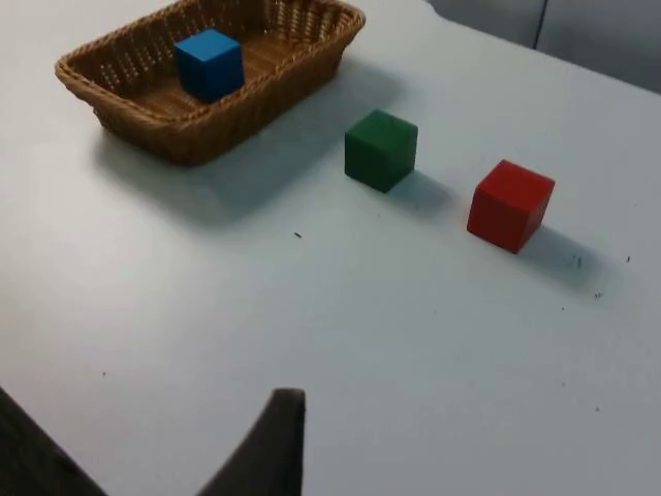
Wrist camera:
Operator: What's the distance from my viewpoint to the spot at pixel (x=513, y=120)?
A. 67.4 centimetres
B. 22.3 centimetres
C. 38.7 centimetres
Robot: A.
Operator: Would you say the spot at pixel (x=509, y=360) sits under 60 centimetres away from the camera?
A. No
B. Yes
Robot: B.
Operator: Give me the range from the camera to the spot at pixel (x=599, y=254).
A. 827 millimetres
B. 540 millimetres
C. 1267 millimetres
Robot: B.
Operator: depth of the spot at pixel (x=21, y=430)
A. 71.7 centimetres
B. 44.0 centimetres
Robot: B.
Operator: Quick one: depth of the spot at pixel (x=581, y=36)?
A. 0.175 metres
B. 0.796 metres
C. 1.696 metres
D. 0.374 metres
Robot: B.
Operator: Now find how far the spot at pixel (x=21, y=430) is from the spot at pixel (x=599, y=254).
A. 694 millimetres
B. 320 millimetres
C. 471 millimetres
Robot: C.
